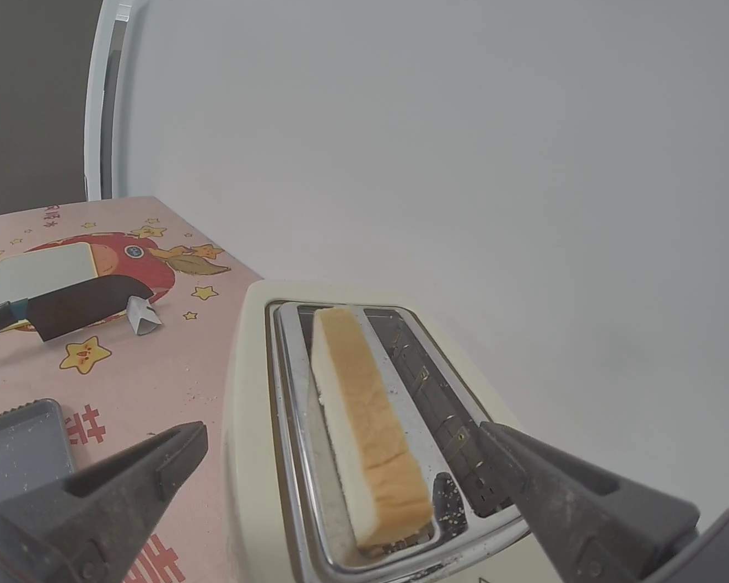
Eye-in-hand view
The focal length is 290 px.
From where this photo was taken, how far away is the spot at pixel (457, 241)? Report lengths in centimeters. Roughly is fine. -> 28 cm
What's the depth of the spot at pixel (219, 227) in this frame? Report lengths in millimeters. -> 533 mm
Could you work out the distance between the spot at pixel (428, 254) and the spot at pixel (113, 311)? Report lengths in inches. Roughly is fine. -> 15 in
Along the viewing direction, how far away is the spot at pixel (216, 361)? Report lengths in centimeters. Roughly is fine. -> 29 cm
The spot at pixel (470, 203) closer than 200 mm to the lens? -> no
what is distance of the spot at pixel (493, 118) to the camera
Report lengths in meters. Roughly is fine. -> 0.23 m
